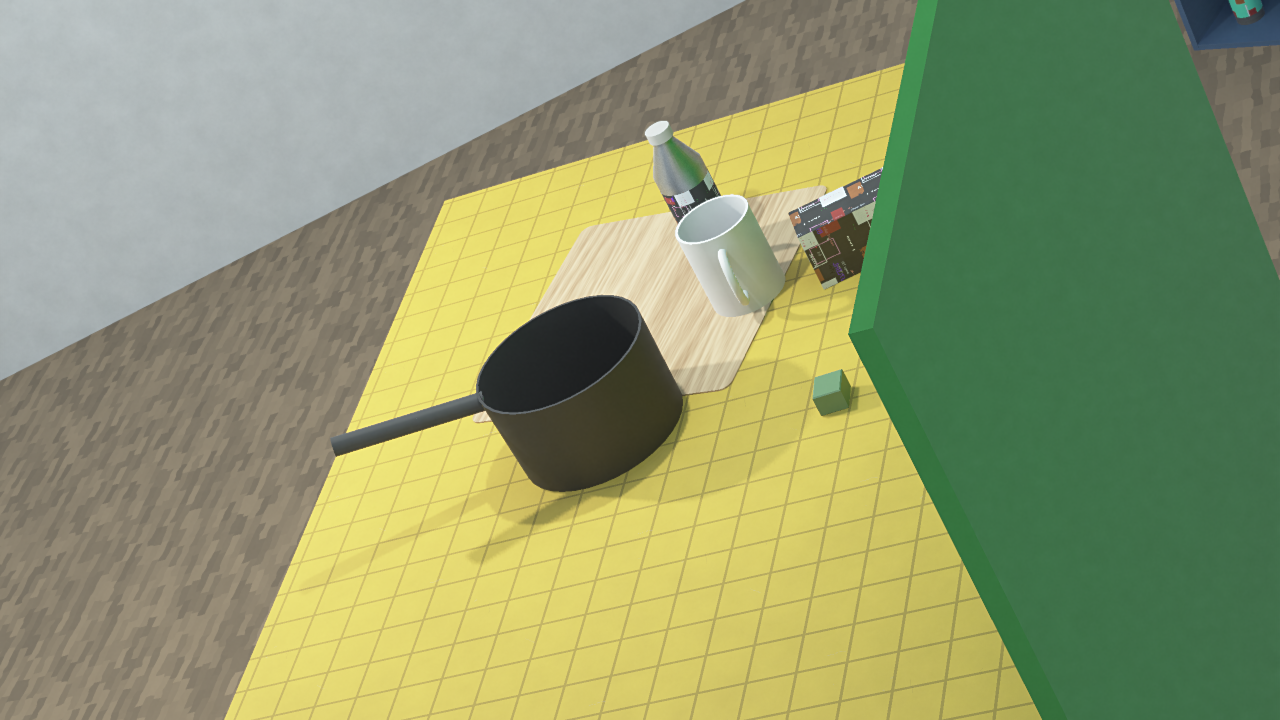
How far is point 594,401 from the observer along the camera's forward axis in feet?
9.503

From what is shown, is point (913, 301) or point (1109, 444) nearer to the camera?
point (913, 301)

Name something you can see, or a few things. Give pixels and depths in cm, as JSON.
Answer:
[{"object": "pot", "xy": [552, 373], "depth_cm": 308.9}, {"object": "mug", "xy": [730, 255], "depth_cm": 305.3}]

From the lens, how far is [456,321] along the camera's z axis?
11.116 ft

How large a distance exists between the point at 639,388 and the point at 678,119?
242.6 cm

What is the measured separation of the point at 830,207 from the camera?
304.9 cm

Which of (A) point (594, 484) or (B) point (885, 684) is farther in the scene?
(A) point (594, 484)

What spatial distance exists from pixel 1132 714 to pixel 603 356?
2.925 feet

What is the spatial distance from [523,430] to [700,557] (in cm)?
27.4

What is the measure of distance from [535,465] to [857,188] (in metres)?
0.478

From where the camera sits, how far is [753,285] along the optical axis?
3.077 m

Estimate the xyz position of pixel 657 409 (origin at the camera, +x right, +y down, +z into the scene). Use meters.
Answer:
(0.019, 0.053, 2.949)

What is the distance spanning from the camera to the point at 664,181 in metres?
3.147

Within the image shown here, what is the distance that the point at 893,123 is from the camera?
224.4 centimetres

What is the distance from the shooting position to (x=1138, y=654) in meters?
2.465

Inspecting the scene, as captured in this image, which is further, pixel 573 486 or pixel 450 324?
pixel 450 324

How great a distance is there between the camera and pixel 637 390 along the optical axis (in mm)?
2923

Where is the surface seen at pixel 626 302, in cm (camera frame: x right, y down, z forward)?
(-1.5, -6.3, 300.0)
